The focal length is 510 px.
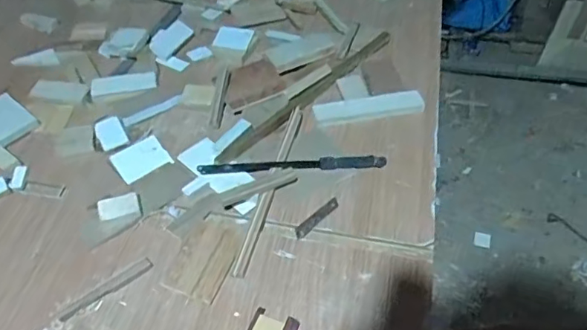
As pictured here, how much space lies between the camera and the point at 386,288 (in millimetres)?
713

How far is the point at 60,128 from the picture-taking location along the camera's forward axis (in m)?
0.885

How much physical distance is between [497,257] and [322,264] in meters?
1.026

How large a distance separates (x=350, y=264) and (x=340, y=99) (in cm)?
32.4

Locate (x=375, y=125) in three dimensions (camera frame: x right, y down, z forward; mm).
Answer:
(143, -69, 892)

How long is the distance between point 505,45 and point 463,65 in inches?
9.69

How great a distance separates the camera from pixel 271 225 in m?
0.769

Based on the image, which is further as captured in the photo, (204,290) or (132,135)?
(132,135)

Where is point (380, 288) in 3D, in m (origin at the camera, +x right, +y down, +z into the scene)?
(0.120, 0.171, 0.713)

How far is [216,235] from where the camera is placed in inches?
29.58

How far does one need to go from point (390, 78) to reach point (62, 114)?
595 mm

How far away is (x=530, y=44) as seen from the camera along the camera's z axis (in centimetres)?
217.8

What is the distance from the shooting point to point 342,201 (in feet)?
2.629

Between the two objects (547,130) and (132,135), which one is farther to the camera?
(547,130)

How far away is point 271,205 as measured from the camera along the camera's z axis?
0.777 meters

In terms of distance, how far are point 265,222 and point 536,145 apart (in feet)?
4.565

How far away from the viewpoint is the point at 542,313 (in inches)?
56.75

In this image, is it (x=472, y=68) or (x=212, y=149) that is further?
(x=472, y=68)

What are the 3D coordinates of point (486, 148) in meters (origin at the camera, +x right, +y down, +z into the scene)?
(0.688, -0.060, 1.828)

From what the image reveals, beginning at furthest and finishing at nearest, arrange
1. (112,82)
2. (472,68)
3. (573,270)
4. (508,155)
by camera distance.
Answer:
(472,68) > (508,155) > (573,270) > (112,82)

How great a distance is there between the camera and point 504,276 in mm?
1533

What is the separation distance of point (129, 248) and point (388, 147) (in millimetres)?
441

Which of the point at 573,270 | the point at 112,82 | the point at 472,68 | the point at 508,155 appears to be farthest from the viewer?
the point at 472,68
